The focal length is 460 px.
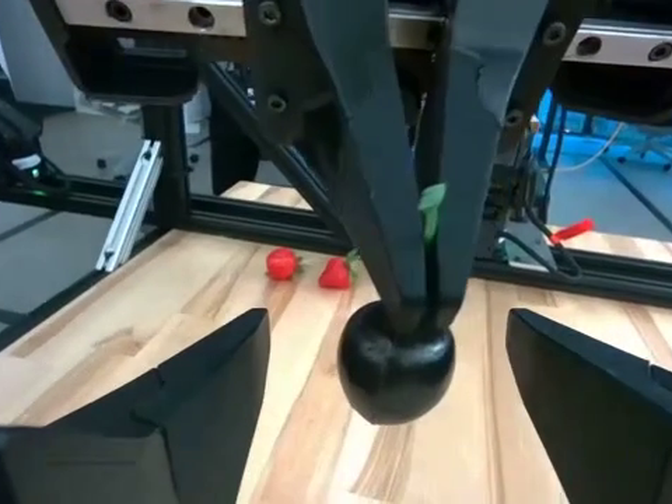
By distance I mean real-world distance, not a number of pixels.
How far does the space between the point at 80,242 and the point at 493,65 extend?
2.458 metres

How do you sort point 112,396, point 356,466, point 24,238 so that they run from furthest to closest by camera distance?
1. point 24,238
2. point 356,466
3. point 112,396

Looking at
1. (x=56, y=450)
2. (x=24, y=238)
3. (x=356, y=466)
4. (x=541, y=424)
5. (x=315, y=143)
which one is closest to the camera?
(x=56, y=450)

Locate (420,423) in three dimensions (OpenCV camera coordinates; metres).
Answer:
(0.059, 0.118, 0.312)

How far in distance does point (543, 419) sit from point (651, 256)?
56.8 centimetres

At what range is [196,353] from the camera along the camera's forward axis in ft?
0.263

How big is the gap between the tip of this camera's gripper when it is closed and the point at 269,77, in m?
0.067

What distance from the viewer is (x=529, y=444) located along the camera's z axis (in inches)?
11.78

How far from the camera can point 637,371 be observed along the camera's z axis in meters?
0.071

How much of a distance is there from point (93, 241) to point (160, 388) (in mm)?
2443

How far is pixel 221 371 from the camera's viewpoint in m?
0.076

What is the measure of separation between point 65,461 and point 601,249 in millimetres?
609

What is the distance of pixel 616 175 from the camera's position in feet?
12.164

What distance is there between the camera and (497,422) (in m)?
0.315

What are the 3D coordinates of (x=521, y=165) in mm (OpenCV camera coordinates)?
(178, -83, 427)

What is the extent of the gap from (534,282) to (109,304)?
42.1 cm

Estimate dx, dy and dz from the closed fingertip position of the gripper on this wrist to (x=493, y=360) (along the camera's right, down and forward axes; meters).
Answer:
(0.116, 0.073, 0.264)

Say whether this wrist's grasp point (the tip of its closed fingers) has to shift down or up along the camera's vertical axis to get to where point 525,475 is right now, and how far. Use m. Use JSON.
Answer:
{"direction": "down", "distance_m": 0.122}

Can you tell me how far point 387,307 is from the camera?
80mm

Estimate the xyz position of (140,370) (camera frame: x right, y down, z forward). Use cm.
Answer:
(-14.6, 8.9, 34.8)

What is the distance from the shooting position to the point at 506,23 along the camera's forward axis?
0.284 ft

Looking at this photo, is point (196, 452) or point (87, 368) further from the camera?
point (87, 368)

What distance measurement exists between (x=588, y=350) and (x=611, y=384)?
1.1 centimetres

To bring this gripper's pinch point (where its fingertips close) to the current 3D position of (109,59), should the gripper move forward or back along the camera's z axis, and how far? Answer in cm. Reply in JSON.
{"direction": "forward", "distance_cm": 2.7}

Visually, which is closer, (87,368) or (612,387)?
(612,387)

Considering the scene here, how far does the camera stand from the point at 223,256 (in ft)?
1.671

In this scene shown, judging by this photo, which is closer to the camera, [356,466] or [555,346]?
[555,346]
